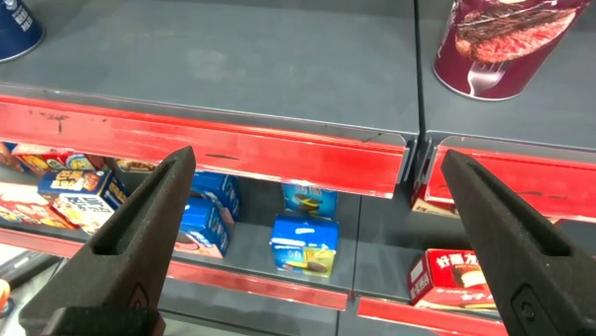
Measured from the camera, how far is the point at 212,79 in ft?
0.819

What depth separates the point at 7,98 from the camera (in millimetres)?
252

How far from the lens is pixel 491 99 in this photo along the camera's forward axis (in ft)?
0.717

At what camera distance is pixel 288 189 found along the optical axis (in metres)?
0.561

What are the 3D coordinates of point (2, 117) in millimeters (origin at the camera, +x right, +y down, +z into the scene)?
(-242, -41, 261)

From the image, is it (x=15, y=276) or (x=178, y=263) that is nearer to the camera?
(x=178, y=263)

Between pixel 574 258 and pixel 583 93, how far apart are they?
211 mm

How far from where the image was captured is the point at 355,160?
0.218m

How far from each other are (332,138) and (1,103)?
0.262m

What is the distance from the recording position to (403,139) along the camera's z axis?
0.683ft

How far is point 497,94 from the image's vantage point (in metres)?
0.215

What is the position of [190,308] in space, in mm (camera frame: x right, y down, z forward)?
(-360, 473, 1072)

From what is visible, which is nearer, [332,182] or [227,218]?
[332,182]

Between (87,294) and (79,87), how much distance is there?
244 mm

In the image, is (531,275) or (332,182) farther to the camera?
(332,182)

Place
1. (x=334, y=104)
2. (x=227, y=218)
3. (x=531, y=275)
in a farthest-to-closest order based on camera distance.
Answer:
(x=227, y=218) > (x=334, y=104) > (x=531, y=275)

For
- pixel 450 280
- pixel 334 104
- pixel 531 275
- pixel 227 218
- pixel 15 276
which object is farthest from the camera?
pixel 15 276

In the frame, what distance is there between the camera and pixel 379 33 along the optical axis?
271mm

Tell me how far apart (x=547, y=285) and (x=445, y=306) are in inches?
20.04

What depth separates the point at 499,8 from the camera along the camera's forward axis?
176mm

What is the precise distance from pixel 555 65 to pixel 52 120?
15.35 inches

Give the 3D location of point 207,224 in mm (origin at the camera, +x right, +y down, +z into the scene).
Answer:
(-151, 94, 535)

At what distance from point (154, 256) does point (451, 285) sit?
0.459 meters
